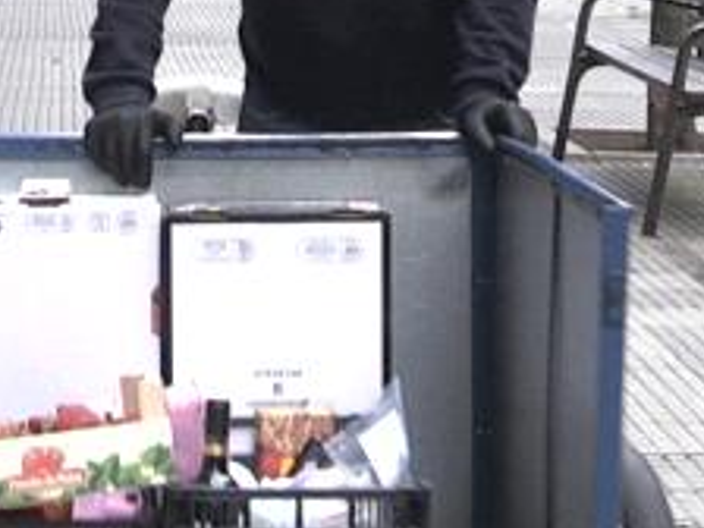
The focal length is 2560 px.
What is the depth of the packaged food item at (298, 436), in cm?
351.2
